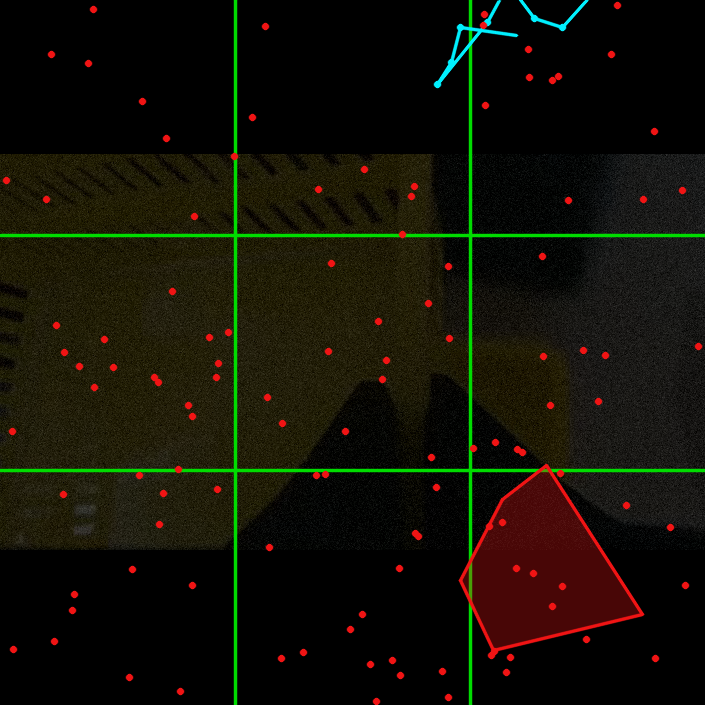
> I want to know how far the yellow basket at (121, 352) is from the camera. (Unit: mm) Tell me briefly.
Its depth is about 179 mm.
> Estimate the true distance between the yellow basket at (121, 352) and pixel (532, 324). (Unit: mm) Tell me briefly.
Looks like 185 mm.
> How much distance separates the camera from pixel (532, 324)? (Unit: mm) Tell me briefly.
Its depth is about 301 mm.
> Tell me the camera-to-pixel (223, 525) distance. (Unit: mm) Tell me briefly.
Close to 161 mm.
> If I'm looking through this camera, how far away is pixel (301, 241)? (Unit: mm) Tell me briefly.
Around 163 mm.
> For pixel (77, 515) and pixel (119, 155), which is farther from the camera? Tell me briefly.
Pixel (77, 515), it's more distant.
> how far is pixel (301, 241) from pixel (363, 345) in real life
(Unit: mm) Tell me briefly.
About 30 mm.
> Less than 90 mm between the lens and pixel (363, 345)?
no
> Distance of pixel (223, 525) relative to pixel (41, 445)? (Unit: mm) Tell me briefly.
approx 60 mm
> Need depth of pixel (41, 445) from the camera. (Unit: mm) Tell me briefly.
Its depth is about 183 mm.
